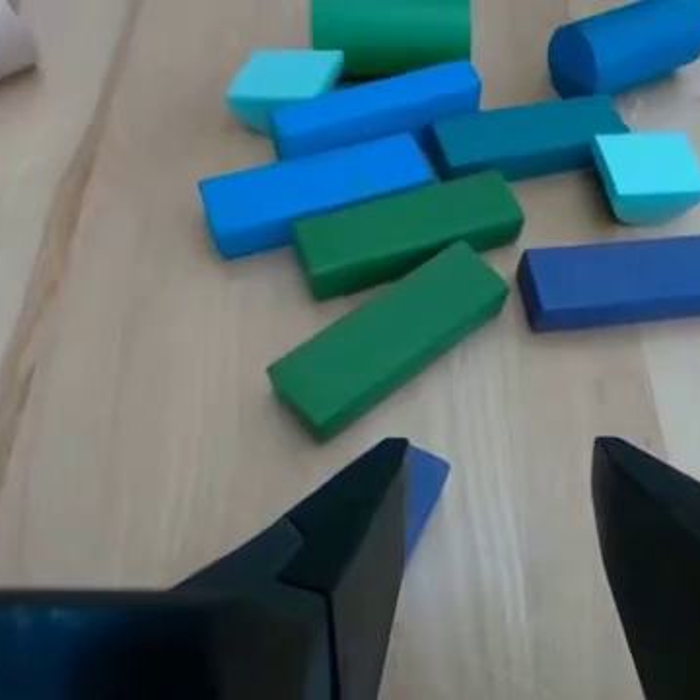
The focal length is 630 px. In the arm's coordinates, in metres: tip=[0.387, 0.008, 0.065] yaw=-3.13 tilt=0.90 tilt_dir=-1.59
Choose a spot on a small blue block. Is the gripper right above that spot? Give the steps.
Small blue block: pixel (422, 489)
Where the gripper would land: (471, 559)
Offset right in the image ≈ -0.013 m
Offset up in the image ≈ 0.016 m
Image right, in the arm's axes = (cos(yaw), sin(yaw)) = (cos(-3.13), sin(-3.13)) = (-1.000, -0.012)
Image up, in the arm's axes = (-sin(yaw), cos(yaw)) = (0.012, -1.000)
Move = offset right * image right + offset up * image up = -0.013 * (-1.000, -0.012) + 0.016 * (0.012, -1.000) = (0.013, -0.016) m
Target = tip + move = (0.387, 0.008) + (0.013, -0.016) = (0.400, -0.008) m
Distance to move = sqrt(0.013^2 + (-0.016)^2) = 0.021 m
Lined up (within 0.02 m)? 0.021 >= 0.02, so no
